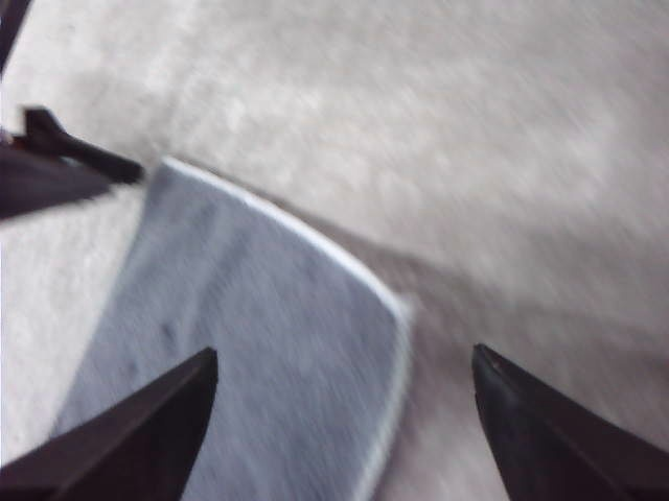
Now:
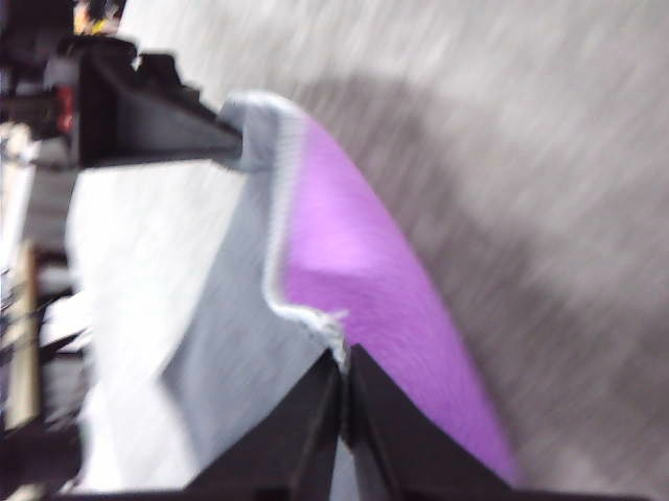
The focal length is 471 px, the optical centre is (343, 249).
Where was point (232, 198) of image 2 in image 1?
[100, 301]
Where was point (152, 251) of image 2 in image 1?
[7, 356]
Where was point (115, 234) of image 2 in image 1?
out of view
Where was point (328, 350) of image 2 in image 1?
on the gripper
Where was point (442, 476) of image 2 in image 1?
on the gripper
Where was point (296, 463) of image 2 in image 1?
on the gripper
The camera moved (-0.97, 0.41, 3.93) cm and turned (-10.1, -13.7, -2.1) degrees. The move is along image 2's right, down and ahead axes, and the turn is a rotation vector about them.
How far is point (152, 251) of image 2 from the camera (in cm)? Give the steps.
In image 1: (7, 356)
Lens distortion: small
Without the rotation = (7, 356) rotated by (10.1, 13.7, 2.1) degrees = (158, 254)
Disparity in x = 158 - 152 = 6 px, too small to triangulate
Depth by eye ≈ 41.2 cm
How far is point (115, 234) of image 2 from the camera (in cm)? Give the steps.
In image 1: out of view, so can't triangulate
Depth by eye ≈ 51.9 cm
